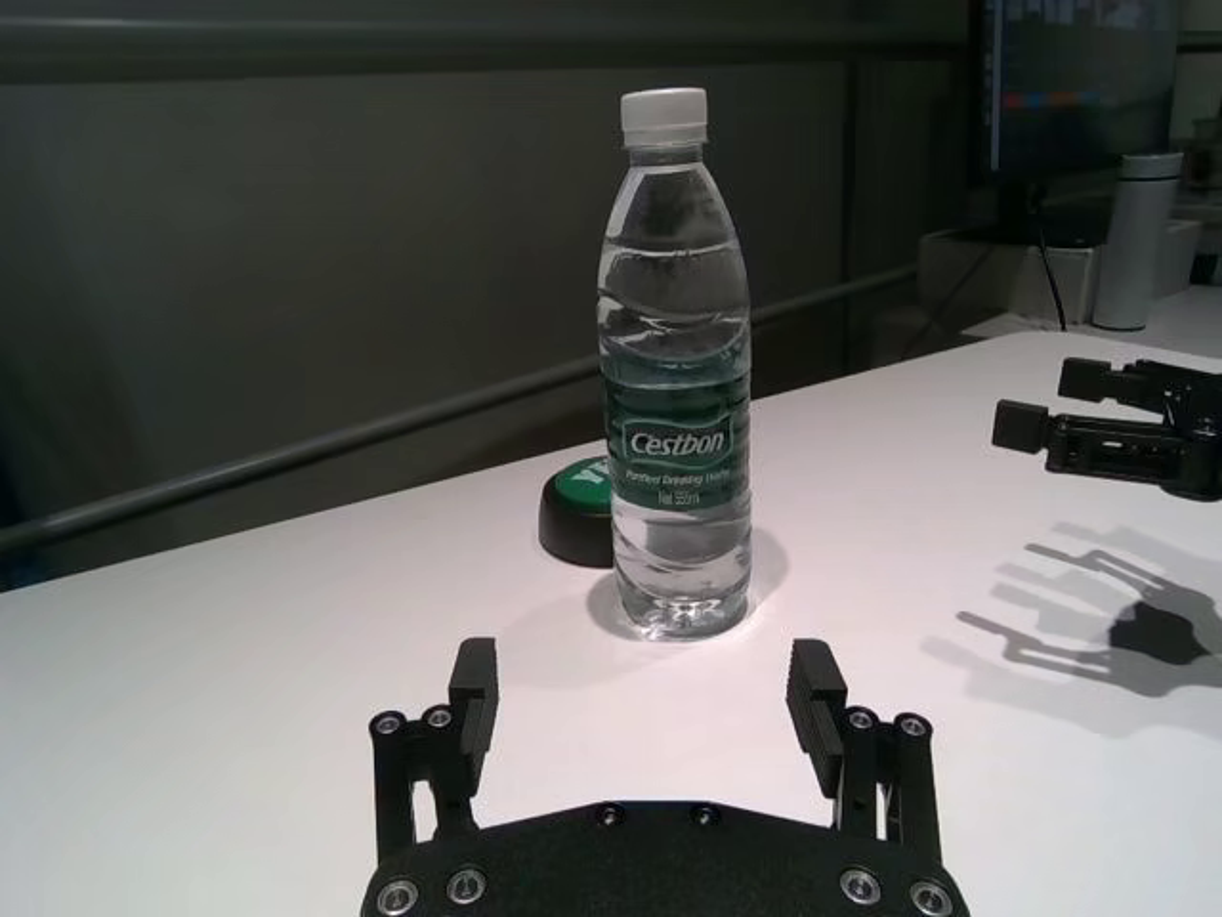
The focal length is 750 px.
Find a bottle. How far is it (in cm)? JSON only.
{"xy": [673, 276], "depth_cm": 28.6}
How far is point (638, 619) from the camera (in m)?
0.349
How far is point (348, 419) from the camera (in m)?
0.908
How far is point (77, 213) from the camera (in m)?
0.695
